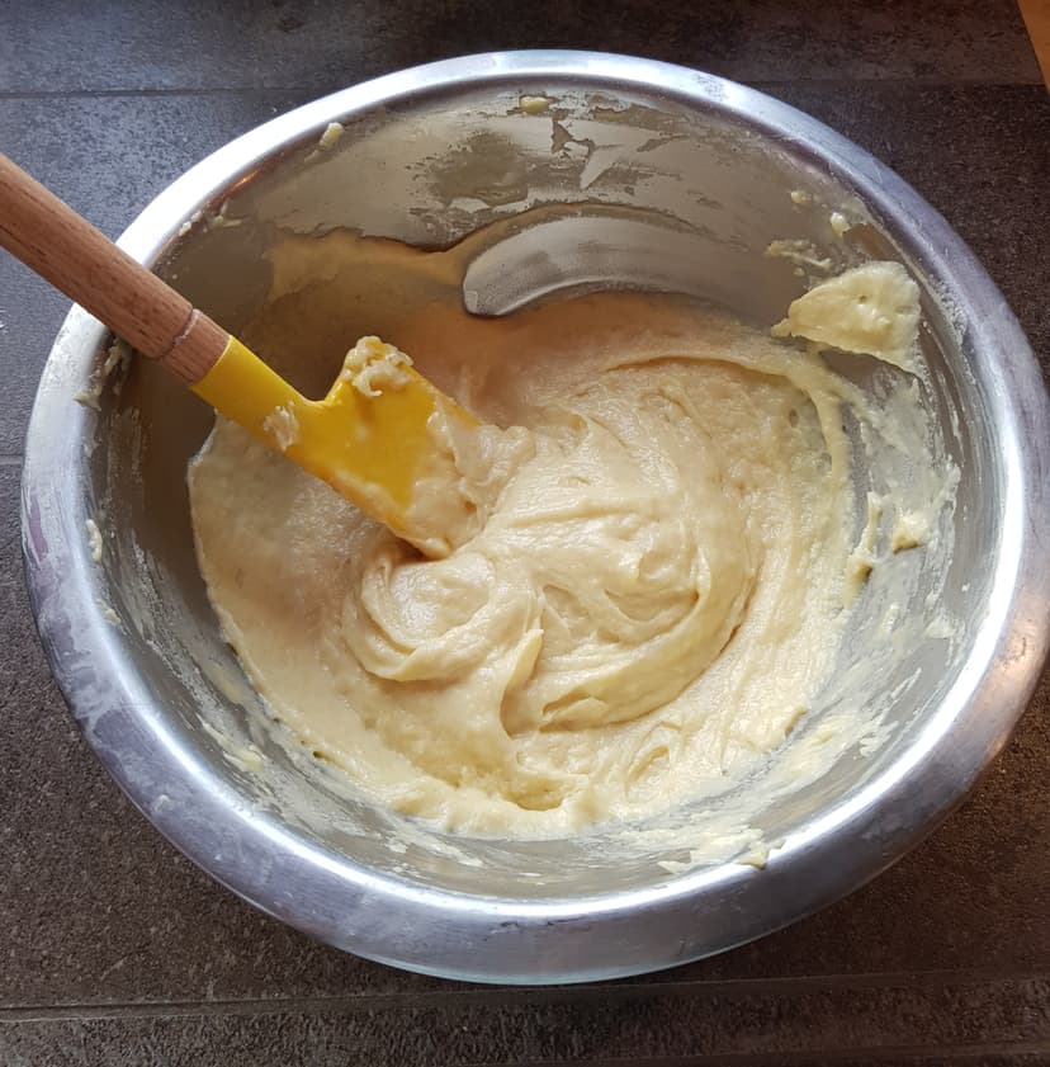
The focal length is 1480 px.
the churro dough compared to the surface at (107, 189), nearer ... the churro dough
the surface at (200, 567)–the churro dough at (570, 553) distance ... 89 millimeters
the surface at (160, 0) to the surface at (107, 189) straight line ... 65 millimeters
depth of the surface at (200, 567) ... 351 millimeters
the surface at (299, 90) camera depth ... 429 millimeters
the surface at (160, 0) depth from viewpoint ... 439 millimeters
